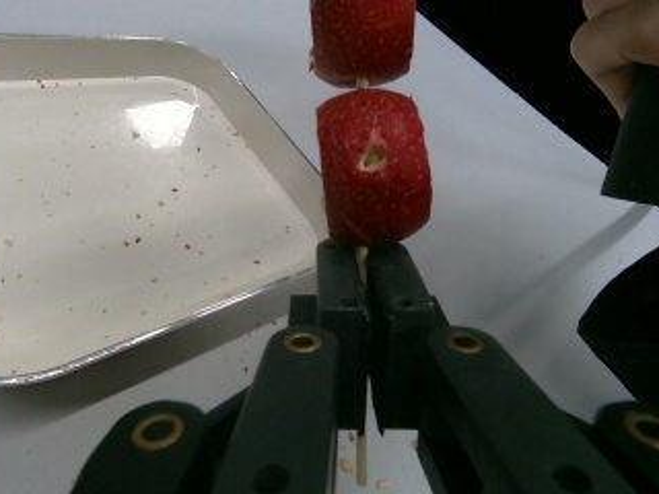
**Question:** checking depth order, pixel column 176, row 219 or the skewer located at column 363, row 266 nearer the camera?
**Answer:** I'd say the skewer located at column 363, row 266.

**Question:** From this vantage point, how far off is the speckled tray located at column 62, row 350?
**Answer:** It's about 12.6cm away.

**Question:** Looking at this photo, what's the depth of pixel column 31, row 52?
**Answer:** About 18.5cm.

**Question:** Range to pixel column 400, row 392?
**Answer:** About 7.4cm.

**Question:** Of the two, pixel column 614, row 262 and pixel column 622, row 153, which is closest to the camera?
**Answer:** Pixel column 622, row 153 is nearer the lens.

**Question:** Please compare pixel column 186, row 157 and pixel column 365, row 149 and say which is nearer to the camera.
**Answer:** Pixel column 365, row 149, it seems.

